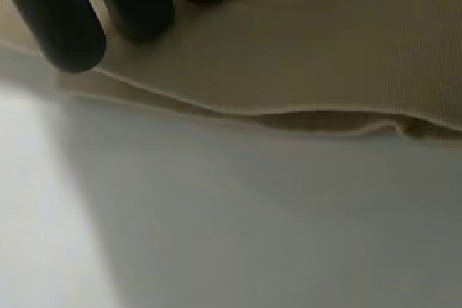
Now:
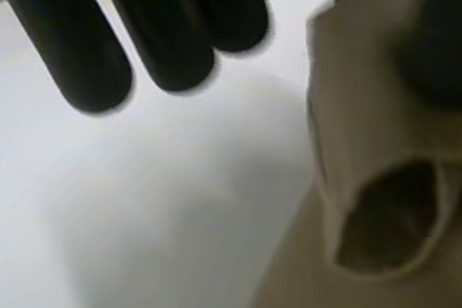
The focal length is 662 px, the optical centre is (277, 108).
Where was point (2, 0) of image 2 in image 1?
out of view
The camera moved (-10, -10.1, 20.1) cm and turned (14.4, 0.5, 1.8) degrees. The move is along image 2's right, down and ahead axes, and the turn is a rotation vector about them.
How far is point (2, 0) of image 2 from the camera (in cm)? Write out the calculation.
Same point in image 1: out of view, so can't triangulate
Depth ≈ 53.5 cm
